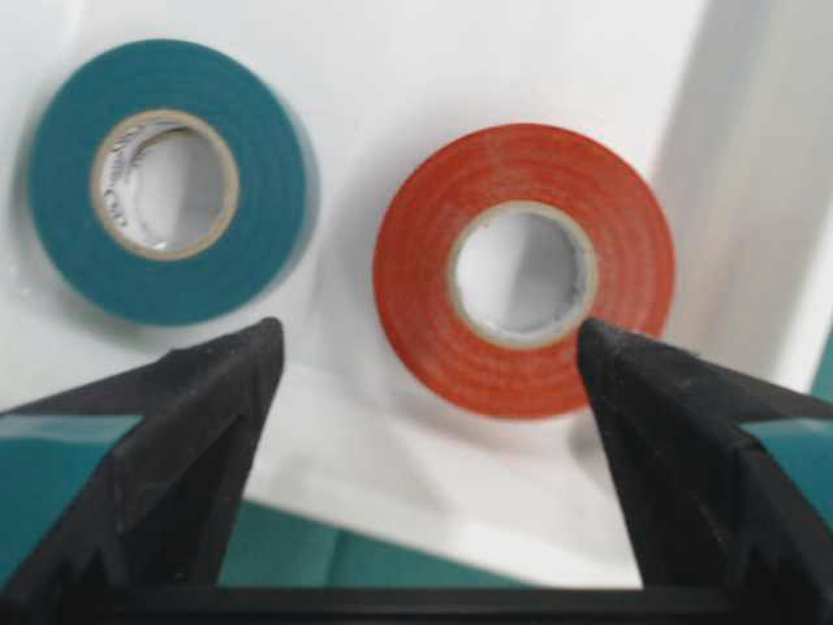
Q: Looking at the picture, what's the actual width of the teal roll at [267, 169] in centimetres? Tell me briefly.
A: Best guess: 7.2 centimetres.
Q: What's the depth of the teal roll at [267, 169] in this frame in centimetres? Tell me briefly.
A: Roughly 20.5 centimetres.
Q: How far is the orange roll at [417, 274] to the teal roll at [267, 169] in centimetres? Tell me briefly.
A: Estimated: 4.5 centimetres.
